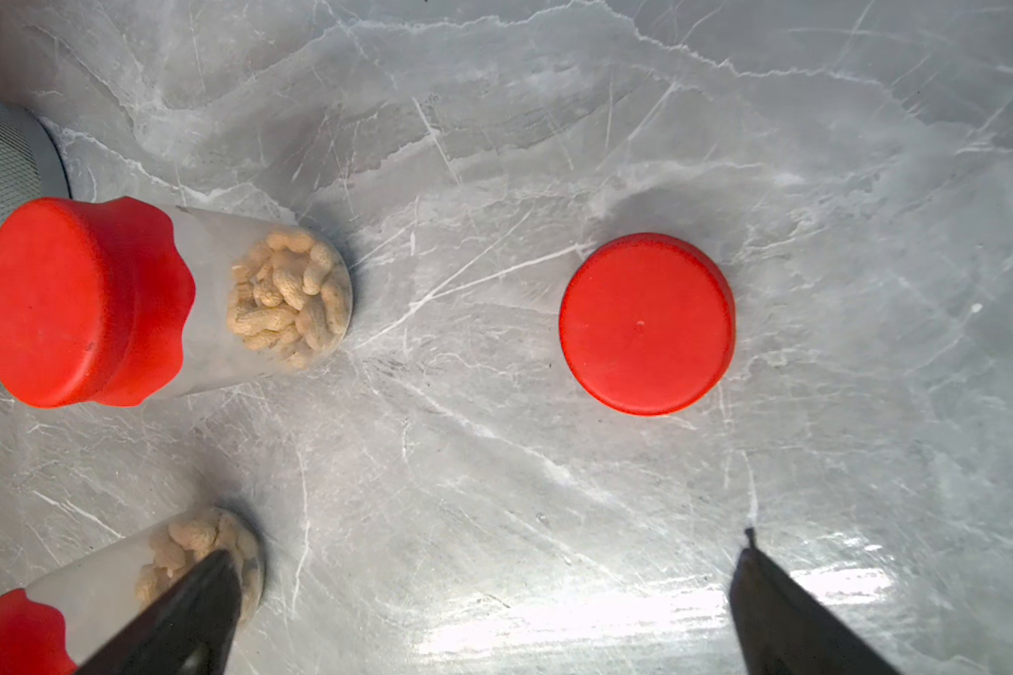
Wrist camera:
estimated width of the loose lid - 2.6 inches
